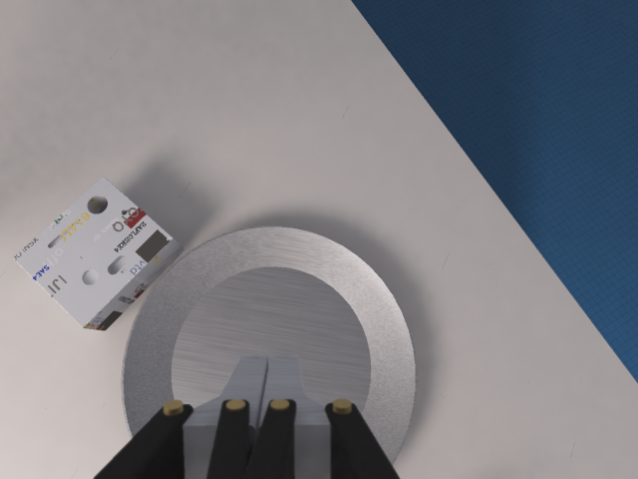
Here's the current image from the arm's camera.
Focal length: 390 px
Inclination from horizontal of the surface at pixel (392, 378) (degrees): 27
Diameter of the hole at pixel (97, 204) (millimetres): 19
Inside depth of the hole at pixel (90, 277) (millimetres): 3
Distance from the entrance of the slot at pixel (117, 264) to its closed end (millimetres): 6
